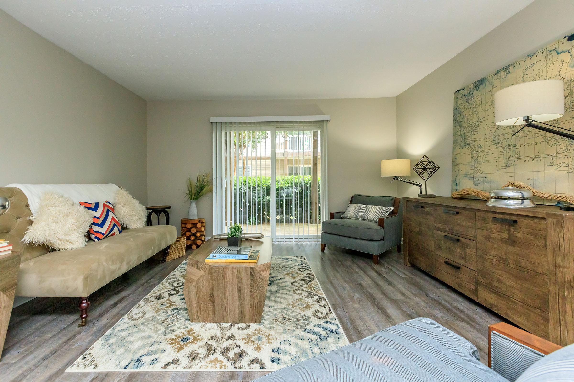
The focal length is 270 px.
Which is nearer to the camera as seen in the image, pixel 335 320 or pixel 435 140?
pixel 335 320

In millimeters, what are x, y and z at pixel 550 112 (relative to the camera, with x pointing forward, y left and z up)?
(1684, -1673, 502)

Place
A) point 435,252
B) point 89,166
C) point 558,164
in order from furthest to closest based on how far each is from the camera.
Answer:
point 89,166
point 435,252
point 558,164

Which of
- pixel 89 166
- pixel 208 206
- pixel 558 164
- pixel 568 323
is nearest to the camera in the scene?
pixel 568 323

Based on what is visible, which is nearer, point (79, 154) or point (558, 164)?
point (558, 164)

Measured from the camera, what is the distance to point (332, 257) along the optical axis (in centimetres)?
371

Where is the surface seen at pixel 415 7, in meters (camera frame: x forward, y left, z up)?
(2.28, -1.10, 1.58)

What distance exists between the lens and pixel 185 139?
189 inches

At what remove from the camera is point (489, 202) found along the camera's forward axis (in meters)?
2.08

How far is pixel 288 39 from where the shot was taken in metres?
2.75

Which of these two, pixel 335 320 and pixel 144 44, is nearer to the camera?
pixel 335 320

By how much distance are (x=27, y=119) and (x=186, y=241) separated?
2.43 meters

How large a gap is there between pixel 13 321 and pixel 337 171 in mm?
4283

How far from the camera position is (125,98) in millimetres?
4133

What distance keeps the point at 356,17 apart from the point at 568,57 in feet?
5.28

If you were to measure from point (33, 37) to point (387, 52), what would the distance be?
12.0 ft

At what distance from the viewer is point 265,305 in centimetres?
222

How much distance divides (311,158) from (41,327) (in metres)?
3.92

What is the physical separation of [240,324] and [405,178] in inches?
141

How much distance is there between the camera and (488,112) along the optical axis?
265cm

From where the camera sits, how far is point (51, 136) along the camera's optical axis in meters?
2.76

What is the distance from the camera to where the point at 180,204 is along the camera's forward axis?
4789 mm

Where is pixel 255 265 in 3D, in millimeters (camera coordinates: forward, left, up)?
(1933, 231, -544)
